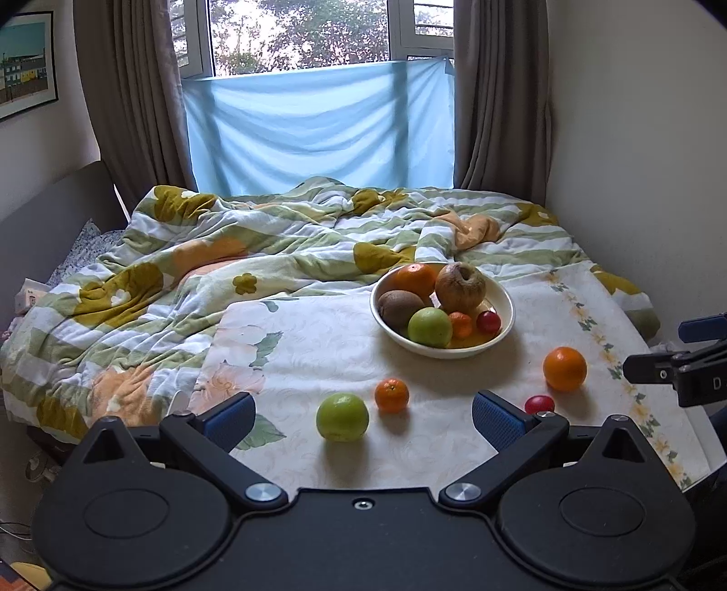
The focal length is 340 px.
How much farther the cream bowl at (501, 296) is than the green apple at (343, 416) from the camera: 15.1 cm.
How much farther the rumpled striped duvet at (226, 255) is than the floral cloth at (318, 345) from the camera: 50.8 cm.
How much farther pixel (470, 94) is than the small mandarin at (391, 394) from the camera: 83.5 cm.
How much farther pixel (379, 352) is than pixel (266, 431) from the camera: 8.5 cm.
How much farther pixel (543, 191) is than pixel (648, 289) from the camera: 57.0 cm.
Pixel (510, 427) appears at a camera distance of 10.2 cm.
